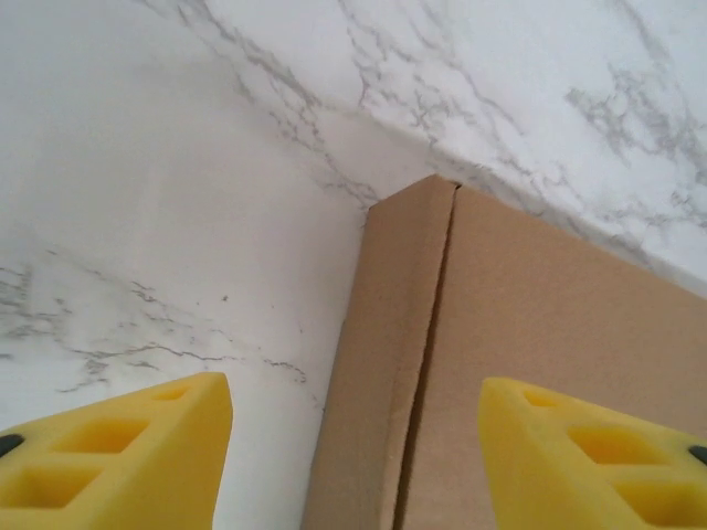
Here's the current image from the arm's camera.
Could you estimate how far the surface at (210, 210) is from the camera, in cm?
15.7 cm
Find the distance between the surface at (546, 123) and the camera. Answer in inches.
9.7 in
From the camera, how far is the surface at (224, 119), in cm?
16.3 cm
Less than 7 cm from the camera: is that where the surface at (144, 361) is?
nope
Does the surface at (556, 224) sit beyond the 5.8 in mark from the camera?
yep
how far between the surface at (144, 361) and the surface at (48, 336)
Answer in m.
0.029 m
